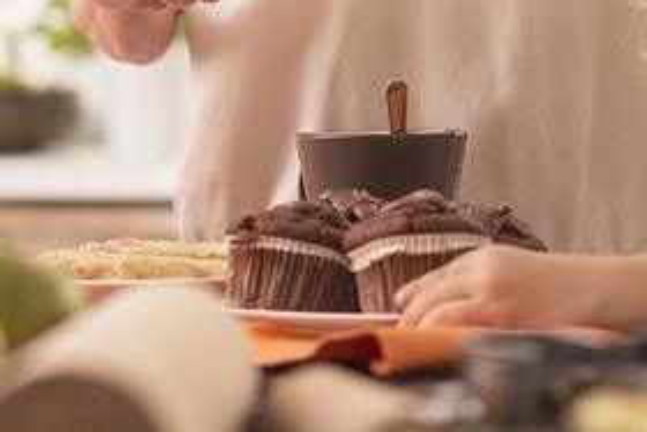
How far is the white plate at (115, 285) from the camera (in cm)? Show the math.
Endpoints: (79, 289), (225, 286)
Actual size ≈ 6.3 cm
Apparent size = √((225 - 79)² + (289 - 286)²) = 146 px
Focal length ≈ 2620 px
Distance = focal length × actual size / apparent size = 2620 × 6.3 / 146 = 113.1 cm
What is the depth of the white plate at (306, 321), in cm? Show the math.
Endpoints: (239, 317), (397, 322)
Actual size ≈ 6.5 cm
Apparent size = √((397 - 239)² + (322 - 317)²) = 158 px
Distance = focal length × actual size / apparent size = 2620 × 6.5 / 158 = 107.8 cm
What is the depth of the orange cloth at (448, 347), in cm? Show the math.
Endpoints: (249, 331), (621, 335)
Actual size ≈ 13.3 cm
Apparent size = √((621 - 249)² + (335 - 331)²) = 372 px
Distance = focal length × actual size / apparent size = 2620 × 13.3 / 372 = 93.7 cm
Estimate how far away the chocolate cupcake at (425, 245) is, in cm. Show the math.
Endpoints: (357, 305), (477, 219)
Actual size ≈ 6.4 cm
Apparent size = √((477 - 357)² + (305 - 219)²) = 148 px
Distance = focal length × actual size / apparent size = 2620 × 6.4 / 148 = 113.3 cm
